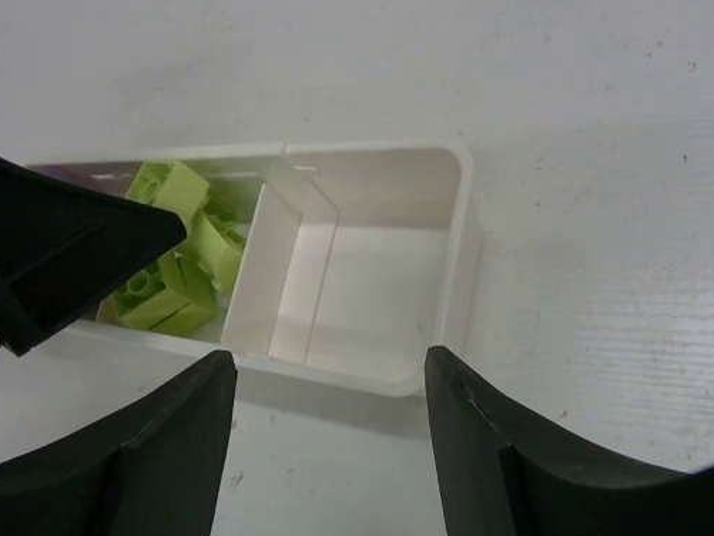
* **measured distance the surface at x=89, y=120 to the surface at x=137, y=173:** 16.9 cm.
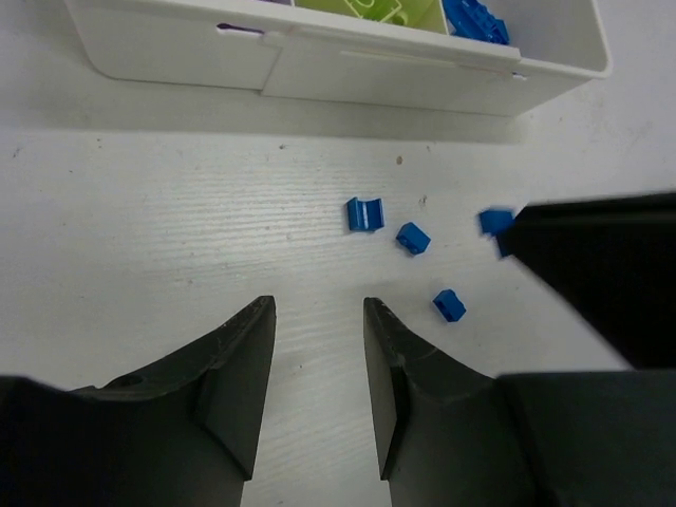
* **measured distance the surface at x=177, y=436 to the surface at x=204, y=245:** 13.2 cm.
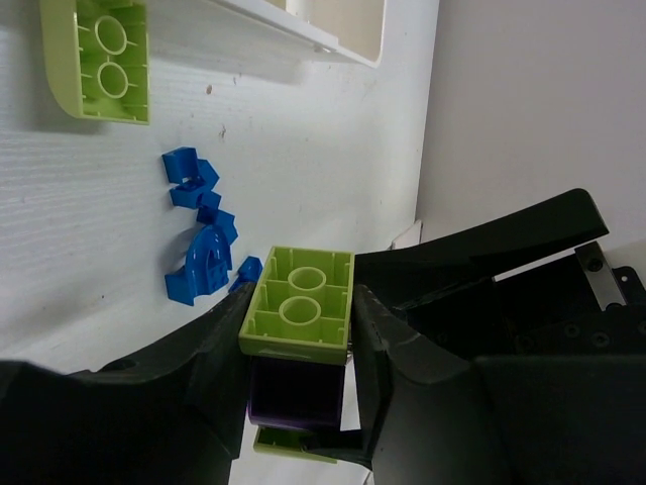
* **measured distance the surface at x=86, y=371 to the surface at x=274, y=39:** 19.6 cm.
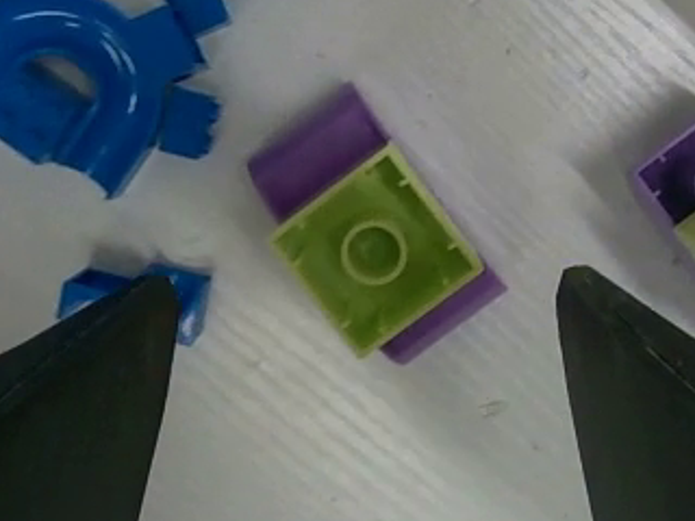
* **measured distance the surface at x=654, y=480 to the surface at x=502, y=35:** 13.3 cm.
